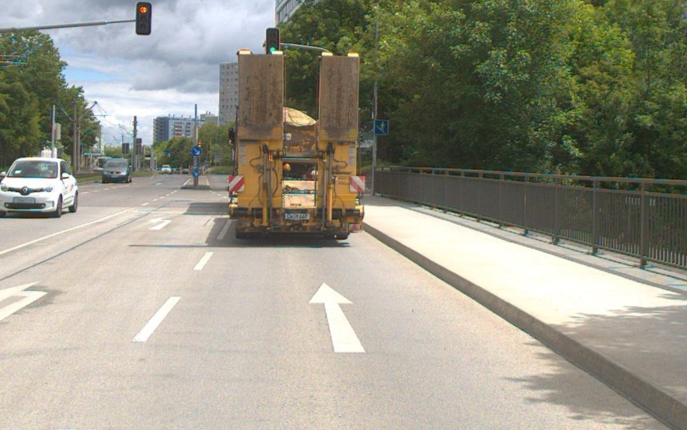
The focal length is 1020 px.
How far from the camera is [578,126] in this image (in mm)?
36420

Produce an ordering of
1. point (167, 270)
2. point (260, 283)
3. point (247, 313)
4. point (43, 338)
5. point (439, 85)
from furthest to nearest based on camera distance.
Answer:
point (439, 85) > point (167, 270) > point (260, 283) > point (247, 313) > point (43, 338)

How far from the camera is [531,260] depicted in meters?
15.2

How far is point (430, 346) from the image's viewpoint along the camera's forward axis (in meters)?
8.76

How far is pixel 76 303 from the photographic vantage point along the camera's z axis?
37.0ft

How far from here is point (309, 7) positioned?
5374 centimetres

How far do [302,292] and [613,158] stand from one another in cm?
2681

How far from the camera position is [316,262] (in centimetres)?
1616

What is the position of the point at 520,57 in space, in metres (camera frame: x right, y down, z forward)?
(5.85, -4.97, 33.64)

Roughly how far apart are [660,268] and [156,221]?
15638 mm

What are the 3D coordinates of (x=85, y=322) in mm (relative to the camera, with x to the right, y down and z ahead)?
(-2477, 978, 9802)

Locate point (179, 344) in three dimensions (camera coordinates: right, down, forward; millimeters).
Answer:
(-1415, 1061, 8823)

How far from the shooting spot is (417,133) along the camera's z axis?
40.0m

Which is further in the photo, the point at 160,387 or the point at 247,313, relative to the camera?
the point at 247,313

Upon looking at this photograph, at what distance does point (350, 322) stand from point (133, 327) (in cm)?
211

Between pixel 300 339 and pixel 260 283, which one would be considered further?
pixel 260 283

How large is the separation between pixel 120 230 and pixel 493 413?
57.1 ft

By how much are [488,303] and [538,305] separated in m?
1.36

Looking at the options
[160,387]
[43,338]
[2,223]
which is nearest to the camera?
[160,387]

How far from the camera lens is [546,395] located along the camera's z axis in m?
7.06

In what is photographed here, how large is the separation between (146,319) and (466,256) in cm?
691

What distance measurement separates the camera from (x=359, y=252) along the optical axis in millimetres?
18025
